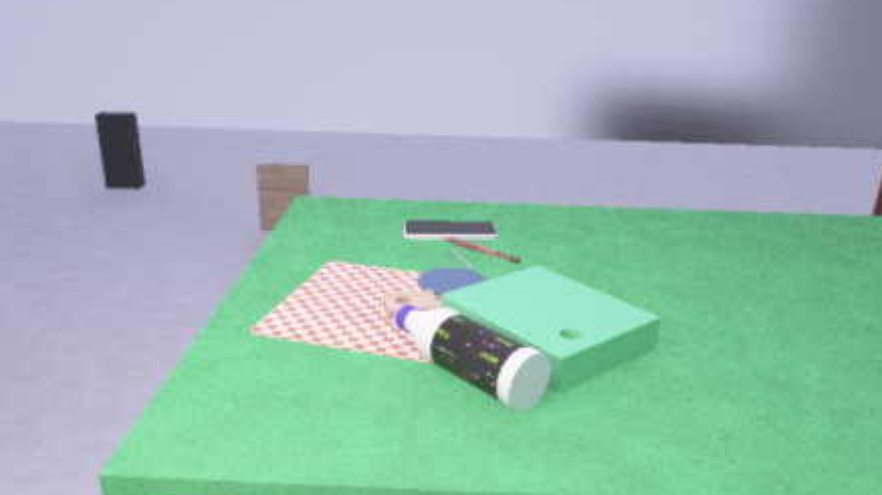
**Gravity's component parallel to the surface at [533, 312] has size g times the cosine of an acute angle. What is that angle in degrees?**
90°.

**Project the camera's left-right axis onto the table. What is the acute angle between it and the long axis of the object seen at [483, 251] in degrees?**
40°.

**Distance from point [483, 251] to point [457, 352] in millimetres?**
392 millimetres.

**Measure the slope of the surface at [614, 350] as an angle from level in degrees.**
89°.

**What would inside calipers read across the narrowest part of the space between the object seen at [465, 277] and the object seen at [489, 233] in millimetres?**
128 millimetres.

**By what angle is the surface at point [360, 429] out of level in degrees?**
0°.

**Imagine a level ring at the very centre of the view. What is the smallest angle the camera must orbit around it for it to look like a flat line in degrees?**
21°.

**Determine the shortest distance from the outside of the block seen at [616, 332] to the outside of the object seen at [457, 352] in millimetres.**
14 millimetres.

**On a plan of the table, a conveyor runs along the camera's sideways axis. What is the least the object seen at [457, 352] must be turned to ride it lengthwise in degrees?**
47°.

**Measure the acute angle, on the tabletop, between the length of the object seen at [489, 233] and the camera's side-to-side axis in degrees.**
4°.

